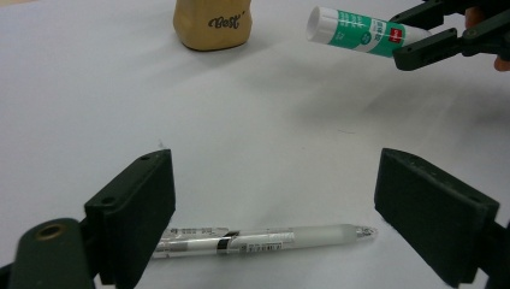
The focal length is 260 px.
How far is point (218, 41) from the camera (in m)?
0.27
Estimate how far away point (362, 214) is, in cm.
17.2
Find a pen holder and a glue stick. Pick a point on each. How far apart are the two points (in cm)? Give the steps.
Pen holder: pixel (211, 21), depth ≈ 25.2 cm
Glue stick: pixel (338, 28), depth ≈ 19.9 cm
Difference in the image plane ≈ 11.1 cm
Depth difference = 25.2 - 19.9 = 5.3 cm
Distance = sqrt(difference in the image plane^2 + depth difference^2) = sqrt(11.1^2 + 5.3^2) = 12.3 cm
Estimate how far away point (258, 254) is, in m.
0.15
